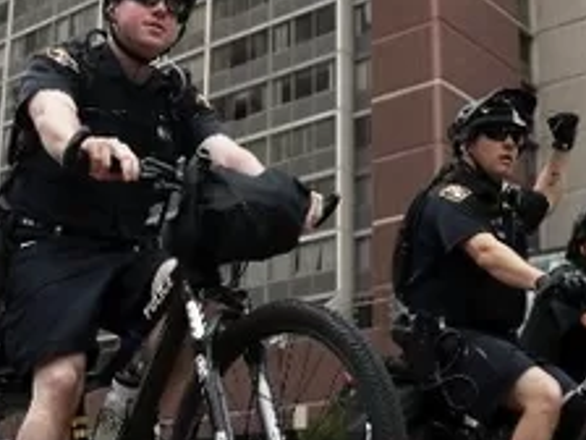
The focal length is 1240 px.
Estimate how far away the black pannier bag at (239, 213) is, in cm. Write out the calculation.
Endpoints: (175, 216), (309, 215)
Physical size ~ 32.6 cm
Size in pixels = sqrt((309 - 175)**2 + (216 - 215)**2) = 134 px
Distance = focal length * physical size / size in pixels = 1240 * 32.6 / 134 = 301.7 cm
